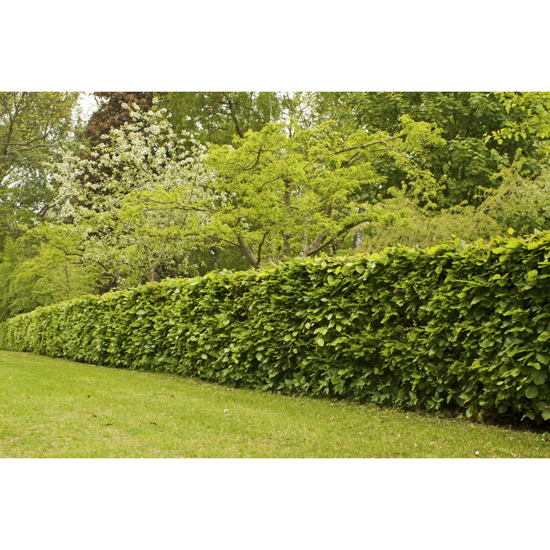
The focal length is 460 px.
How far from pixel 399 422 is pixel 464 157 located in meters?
11.6

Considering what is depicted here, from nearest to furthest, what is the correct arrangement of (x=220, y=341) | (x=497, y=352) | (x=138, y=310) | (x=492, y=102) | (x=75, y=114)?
(x=497, y=352), (x=220, y=341), (x=138, y=310), (x=492, y=102), (x=75, y=114)

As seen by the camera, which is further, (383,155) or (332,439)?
(383,155)

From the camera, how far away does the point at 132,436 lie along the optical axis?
4.62m

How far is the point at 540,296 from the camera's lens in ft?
14.8

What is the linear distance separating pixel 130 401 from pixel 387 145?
1112 centimetres

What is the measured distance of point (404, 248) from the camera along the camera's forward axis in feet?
18.9

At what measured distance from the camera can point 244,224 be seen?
1441cm

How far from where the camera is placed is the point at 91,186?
18547 mm

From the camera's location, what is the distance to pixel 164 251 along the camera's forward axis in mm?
14898

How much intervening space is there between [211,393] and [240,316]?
146cm

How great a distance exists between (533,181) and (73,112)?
2476 centimetres

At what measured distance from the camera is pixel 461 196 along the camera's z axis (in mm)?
15648

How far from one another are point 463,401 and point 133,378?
5.94 m

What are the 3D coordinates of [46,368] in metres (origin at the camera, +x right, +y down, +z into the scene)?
(-5.20, 2.13, 10.54)

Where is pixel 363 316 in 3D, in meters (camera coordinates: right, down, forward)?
(1.16, 0.54, 6.07)

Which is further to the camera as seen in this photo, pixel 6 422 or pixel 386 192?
pixel 386 192

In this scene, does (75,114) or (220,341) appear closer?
(220,341)

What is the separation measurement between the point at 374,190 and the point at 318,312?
1132 centimetres

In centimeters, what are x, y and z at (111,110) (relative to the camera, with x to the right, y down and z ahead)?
(-805, -813, 2283)

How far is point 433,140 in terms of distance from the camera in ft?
42.5

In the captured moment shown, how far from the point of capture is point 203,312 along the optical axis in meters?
8.44

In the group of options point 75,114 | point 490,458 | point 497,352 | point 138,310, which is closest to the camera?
point 490,458
